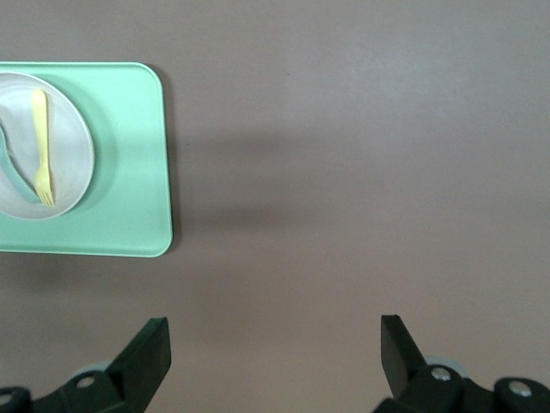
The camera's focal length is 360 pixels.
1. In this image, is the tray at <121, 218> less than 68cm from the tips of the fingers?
Yes
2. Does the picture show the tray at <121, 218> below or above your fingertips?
Above
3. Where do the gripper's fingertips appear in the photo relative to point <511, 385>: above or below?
Above
